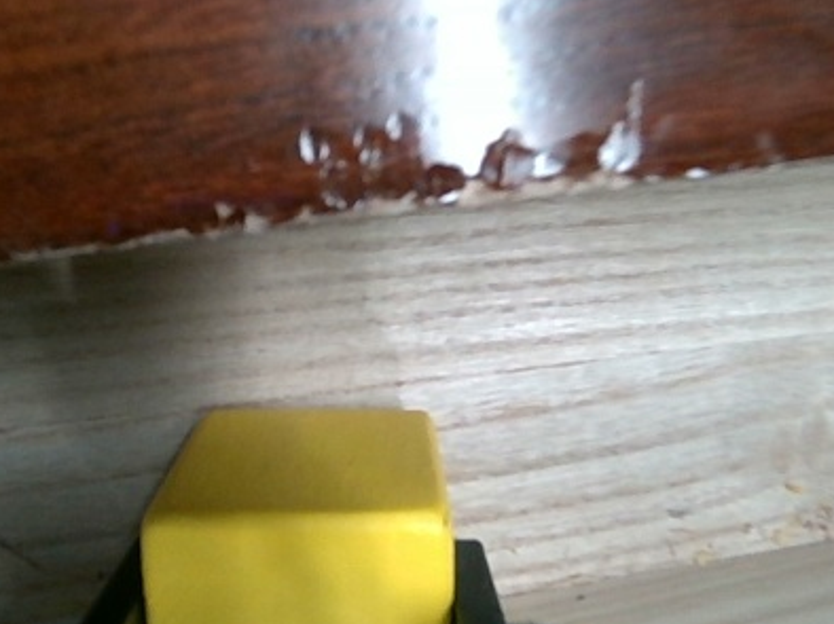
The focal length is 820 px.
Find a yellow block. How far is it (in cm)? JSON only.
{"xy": [299, 570], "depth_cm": 12.8}
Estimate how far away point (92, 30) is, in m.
0.09
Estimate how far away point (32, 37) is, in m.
0.09
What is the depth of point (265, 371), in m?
0.18
